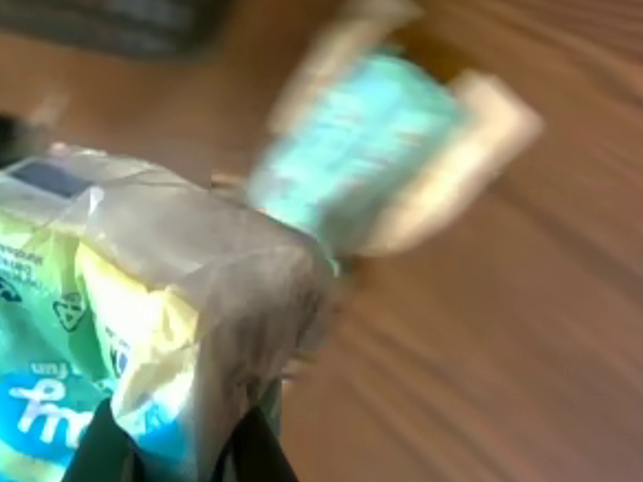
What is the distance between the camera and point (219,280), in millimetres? about 86 mm
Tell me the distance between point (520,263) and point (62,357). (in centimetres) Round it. about 28 cm
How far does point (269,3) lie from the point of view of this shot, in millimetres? about 544 mm
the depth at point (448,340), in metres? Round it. about 0.37 m
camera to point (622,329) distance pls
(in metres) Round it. about 0.31 m
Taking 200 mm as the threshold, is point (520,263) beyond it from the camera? yes
